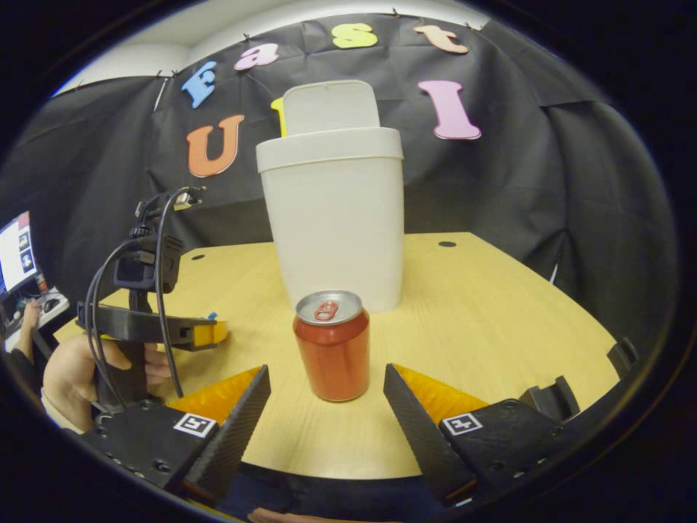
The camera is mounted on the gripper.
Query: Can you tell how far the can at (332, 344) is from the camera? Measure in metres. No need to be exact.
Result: 0.17
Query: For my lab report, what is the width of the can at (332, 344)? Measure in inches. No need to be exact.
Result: 2
